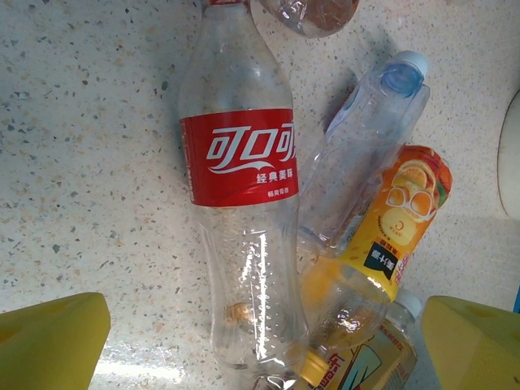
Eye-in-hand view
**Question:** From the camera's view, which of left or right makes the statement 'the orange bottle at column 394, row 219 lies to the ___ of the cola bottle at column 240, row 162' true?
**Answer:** right

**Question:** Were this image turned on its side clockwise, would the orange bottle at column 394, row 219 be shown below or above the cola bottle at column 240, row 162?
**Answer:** below

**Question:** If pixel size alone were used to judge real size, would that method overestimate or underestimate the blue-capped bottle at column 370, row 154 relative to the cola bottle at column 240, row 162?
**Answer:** underestimate

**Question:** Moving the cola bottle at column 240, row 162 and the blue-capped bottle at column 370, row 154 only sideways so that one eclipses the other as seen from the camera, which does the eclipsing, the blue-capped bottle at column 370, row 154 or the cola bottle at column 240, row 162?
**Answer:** the cola bottle

